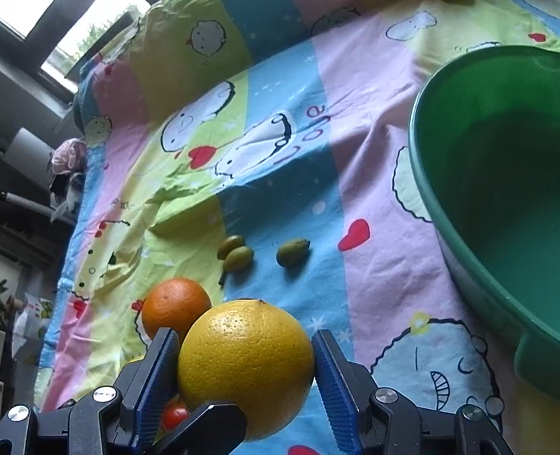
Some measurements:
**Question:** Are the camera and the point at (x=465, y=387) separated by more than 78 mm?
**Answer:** Yes

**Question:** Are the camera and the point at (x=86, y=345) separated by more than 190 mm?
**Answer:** Yes

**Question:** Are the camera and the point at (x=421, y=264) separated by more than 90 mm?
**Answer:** Yes

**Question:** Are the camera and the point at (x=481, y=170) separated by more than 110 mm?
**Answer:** Yes

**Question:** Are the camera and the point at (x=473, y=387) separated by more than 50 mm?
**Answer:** Yes

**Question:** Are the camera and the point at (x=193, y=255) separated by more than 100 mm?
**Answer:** Yes

